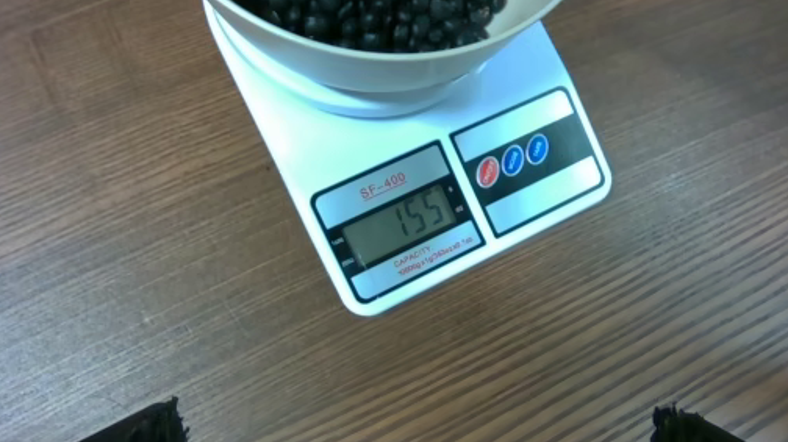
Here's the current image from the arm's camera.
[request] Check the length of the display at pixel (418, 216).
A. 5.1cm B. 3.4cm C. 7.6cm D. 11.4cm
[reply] A
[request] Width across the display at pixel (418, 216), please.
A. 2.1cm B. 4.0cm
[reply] A
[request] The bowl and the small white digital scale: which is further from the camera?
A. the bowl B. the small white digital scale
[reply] B
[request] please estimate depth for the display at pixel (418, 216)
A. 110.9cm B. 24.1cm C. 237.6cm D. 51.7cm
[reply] B
